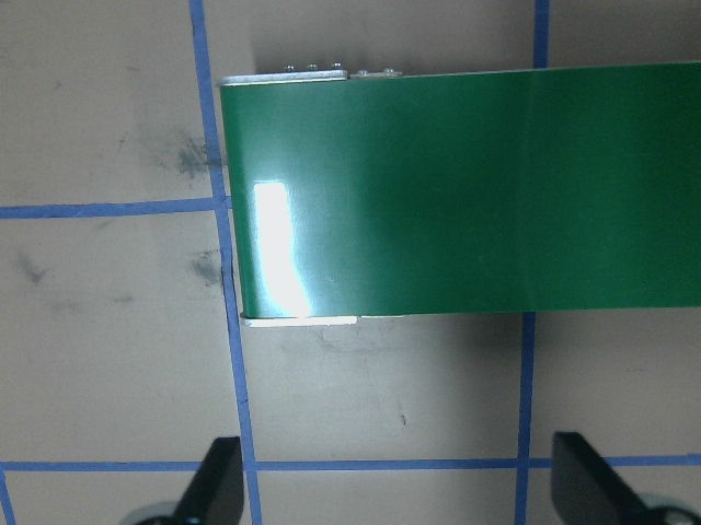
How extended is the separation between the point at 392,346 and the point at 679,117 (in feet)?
0.84

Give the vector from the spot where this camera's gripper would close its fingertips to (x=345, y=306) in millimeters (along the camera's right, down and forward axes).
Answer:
(-18, -28, 183)

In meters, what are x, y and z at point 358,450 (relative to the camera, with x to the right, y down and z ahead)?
(0.003, 0.167, 0.448)

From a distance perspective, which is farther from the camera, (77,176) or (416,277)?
(77,176)

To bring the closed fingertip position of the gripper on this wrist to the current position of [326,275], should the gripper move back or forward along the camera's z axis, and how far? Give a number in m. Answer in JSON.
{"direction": "forward", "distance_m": 0.178}

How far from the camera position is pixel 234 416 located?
0.45 m

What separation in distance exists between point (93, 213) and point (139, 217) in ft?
0.12

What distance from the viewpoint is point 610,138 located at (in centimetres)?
31.2

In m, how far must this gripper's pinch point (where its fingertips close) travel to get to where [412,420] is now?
0.29

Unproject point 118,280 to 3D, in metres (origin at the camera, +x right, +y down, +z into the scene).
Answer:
(-0.196, 0.016, 0.420)

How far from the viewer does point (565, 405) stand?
427 millimetres

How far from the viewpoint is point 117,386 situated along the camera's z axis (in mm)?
445

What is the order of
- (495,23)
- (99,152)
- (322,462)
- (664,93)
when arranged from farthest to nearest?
(322,462)
(99,152)
(495,23)
(664,93)

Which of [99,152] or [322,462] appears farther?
[322,462]

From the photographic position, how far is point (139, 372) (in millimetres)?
440

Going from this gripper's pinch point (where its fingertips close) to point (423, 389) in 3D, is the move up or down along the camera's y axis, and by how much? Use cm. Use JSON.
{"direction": "down", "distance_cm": 5.1}

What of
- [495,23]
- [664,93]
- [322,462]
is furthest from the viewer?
[322,462]

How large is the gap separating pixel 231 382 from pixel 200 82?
0.806ft

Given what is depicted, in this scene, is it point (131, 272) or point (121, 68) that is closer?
point (121, 68)

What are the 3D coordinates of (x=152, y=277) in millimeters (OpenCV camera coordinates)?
(-167, 13, 418)

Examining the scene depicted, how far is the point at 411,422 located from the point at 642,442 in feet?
0.65

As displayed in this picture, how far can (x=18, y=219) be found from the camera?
412mm

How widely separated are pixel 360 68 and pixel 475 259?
0.535 feet

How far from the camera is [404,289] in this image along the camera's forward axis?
340 millimetres

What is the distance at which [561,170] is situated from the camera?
1.043 ft

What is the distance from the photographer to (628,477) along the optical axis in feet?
1.45

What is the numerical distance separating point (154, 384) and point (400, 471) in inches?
9.04
